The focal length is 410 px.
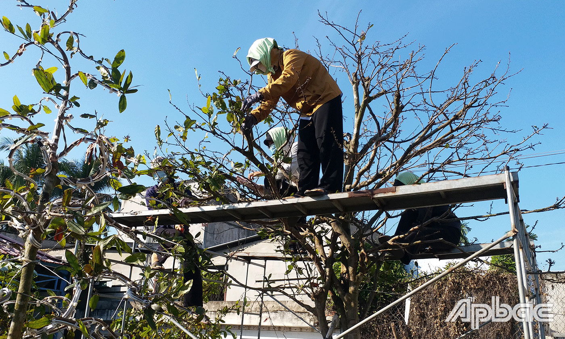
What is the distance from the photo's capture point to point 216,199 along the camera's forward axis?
4051mm

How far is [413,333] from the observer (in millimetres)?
7148

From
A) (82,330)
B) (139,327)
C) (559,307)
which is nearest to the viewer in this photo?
(82,330)

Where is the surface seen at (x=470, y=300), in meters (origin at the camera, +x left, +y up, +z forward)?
(-2.98, -2.09, 6.57)

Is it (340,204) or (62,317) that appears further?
(340,204)

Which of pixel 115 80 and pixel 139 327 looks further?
pixel 139 327

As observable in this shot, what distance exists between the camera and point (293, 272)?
9867 mm

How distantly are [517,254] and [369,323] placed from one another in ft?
18.5

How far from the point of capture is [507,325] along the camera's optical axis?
6.55 meters

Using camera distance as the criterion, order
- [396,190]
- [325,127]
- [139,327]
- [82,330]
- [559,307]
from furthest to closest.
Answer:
[559,307]
[139,327]
[325,127]
[396,190]
[82,330]

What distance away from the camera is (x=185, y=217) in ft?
9.68

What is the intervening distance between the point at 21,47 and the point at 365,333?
23.2ft

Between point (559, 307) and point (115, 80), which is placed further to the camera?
point (559, 307)

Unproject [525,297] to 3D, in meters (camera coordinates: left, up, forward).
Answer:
(-1.29, -0.68, 2.19)

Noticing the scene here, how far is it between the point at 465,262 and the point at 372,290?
7.94 feet

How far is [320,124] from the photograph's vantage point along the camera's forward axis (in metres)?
3.36

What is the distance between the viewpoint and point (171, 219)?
3.59 metres

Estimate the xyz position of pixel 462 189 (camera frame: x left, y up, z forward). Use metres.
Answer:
(-1.12, -0.13, 2.58)

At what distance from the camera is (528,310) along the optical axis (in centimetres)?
215

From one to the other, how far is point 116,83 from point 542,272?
3133 mm

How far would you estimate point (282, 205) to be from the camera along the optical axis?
306 cm

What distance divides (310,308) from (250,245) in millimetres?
6447

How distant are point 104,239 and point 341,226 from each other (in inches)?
107
